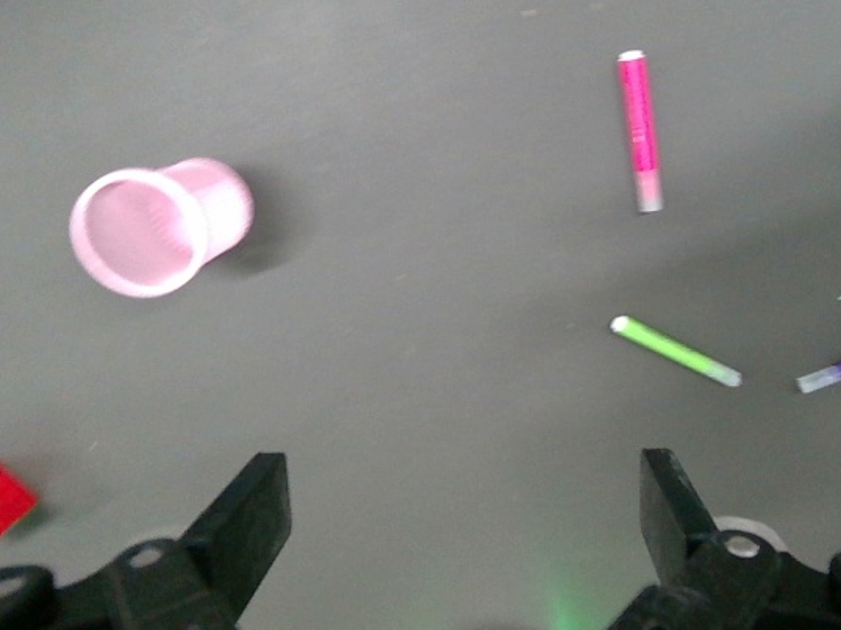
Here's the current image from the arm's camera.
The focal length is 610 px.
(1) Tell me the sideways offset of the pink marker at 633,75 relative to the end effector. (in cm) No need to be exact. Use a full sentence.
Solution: The off-center distance of the pink marker at 633,75 from the gripper centerline is 11 centimeters to the right.
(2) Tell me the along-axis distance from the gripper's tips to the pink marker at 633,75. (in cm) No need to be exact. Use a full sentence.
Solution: To be level with the pink marker at 633,75, the gripper must still advance 34 centimeters.
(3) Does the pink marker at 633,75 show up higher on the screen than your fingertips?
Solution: Yes.
